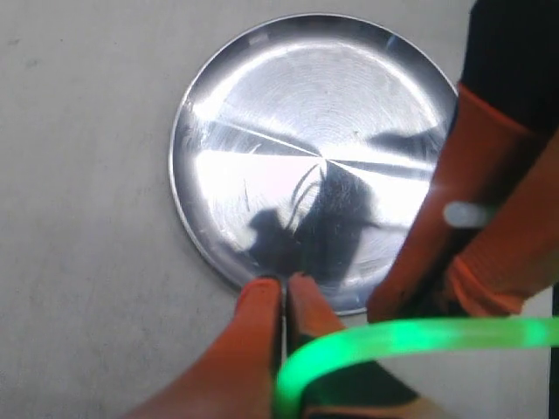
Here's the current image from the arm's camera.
measured distance the spot at pixel x=201, y=117 to the round silver plate located at x=253, y=114 ... 4.6 centimetres
the round silver plate located at x=253, y=114 depth estimate ... 38.0 centimetres
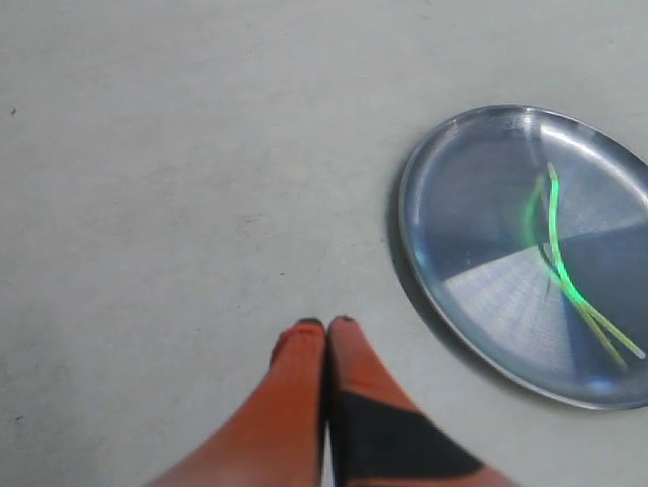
measured distance the plate located at x=448, y=235 to the spot at pixel x=178, y=341 ... 21.6 centimetres
the spot at pixel x=250, y=92 depth estimate ... 44.2 centimetres
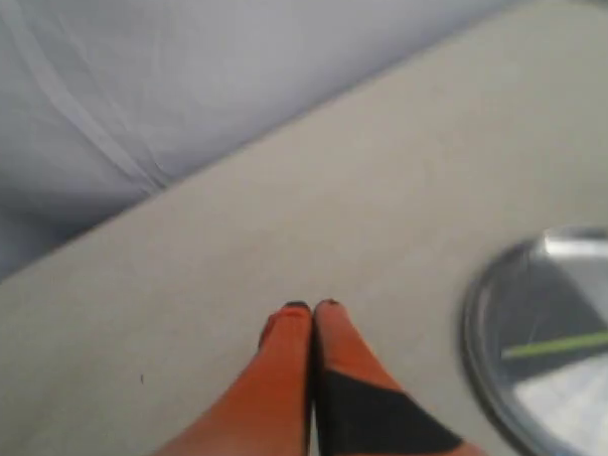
measured distance the green stick located at x=564, y=343 to the plate located at x=477, y=327 ... 7.0 centimetres
the green stick located at x=564, y=343 depth estimate ... 43.3 centimetres
